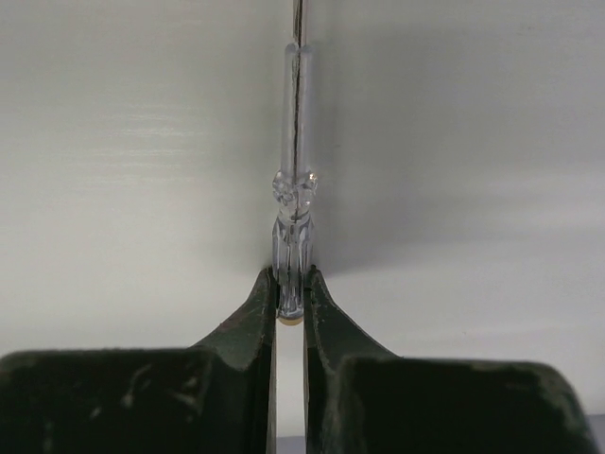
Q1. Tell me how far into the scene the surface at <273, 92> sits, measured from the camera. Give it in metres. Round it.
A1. 0.09 m.

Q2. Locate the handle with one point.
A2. <295, 217>

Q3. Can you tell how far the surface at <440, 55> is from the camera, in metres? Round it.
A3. 0.09 m.

